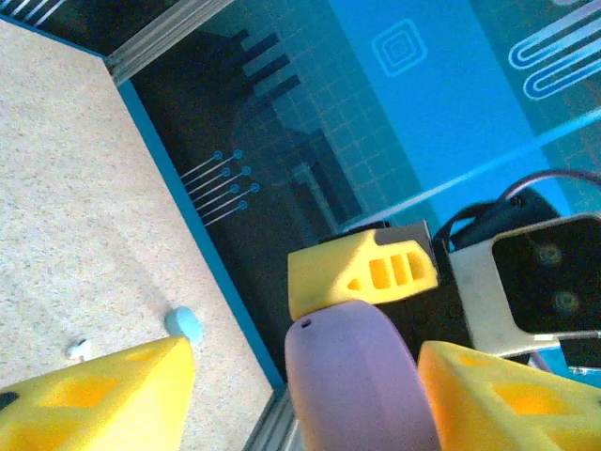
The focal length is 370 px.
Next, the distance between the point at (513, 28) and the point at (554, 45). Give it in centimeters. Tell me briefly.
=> 6.6 cm
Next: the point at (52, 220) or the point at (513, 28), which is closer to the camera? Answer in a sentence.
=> The nearer one is the point at (52, 220).
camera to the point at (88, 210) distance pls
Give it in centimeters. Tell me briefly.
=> Maybe 48.6 cm.
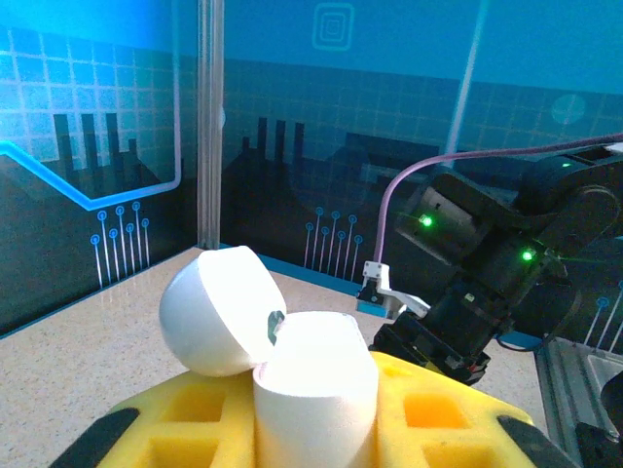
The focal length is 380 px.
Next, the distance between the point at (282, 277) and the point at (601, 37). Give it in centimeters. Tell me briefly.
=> 64.3 cm
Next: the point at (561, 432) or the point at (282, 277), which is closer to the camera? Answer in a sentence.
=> The nearer one is the point at (561, 432).
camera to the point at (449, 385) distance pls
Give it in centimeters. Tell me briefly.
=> Maybe 6.9 cm.
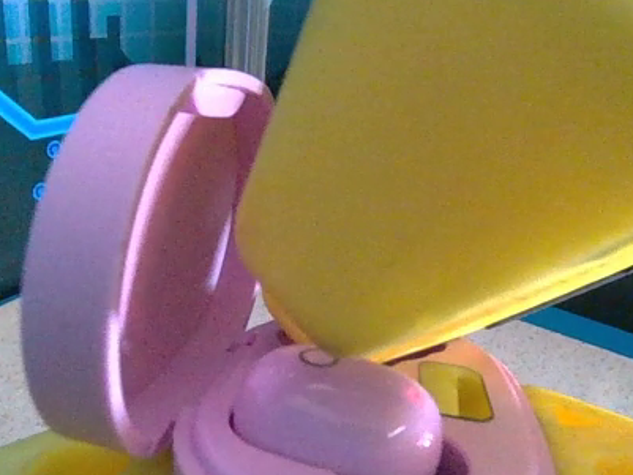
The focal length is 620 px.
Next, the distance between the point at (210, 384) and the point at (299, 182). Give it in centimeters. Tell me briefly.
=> 3.2 cm
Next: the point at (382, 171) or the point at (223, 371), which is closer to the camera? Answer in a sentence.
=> The nearer one is the point at (382, 171).
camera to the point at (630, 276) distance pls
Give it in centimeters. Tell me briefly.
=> Maybe 61.7 cm.
